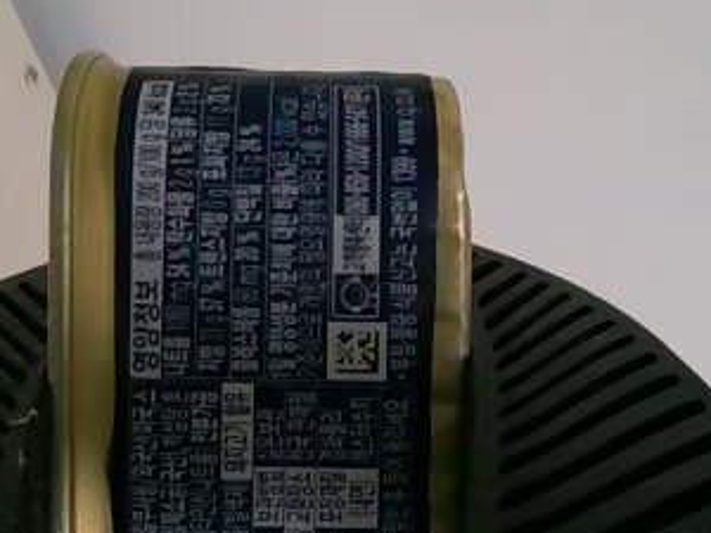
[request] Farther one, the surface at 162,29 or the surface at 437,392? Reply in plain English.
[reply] Out of the surface at 162,29 and the surface at 437,392, the one further from the camera is the surface at 162,29.
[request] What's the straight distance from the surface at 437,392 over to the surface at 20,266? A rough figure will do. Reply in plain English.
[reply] The surface at 437,392 and the surface at 20,266 are 685mm apart.
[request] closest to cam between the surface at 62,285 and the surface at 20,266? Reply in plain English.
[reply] Depth-wise, of the surface at 62,285 and the surface at 20,266, the nearer is the surface at 62,285.
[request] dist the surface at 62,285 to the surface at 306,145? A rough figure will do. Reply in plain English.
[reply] The surface at 306,145 lies at a distance from the surface at 62,285 of about 31mm.
